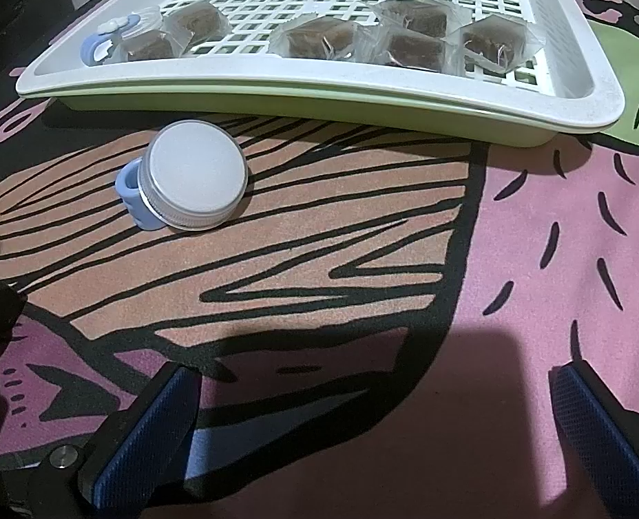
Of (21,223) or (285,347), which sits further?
(21,223)

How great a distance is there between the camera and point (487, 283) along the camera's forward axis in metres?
0.13

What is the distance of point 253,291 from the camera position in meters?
0.14

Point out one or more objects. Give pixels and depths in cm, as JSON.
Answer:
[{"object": "round white lid", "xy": [188, 177], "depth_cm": 13.7}, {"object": "white slotted tray", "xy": [591, 87], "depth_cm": 13.2}]

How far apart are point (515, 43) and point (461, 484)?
0.18 m

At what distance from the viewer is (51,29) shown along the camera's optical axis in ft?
1.09

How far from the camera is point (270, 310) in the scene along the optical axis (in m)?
0.13

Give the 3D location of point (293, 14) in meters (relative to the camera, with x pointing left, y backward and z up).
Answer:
(0.020, -0.231, 0.151)

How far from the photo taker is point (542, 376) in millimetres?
106

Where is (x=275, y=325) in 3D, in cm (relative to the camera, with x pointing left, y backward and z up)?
(1.4, -12.7, -2.0)

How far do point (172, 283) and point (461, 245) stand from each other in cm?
9.9

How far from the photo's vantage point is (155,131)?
0.630ft

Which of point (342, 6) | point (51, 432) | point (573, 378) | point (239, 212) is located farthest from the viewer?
point (342, 6)

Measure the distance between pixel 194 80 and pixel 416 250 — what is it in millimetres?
106

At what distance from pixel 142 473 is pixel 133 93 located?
0.17m

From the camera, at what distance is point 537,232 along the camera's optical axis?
0.14 meters

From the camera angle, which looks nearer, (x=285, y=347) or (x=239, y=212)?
(x=285, y=347)

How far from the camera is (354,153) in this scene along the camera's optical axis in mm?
166
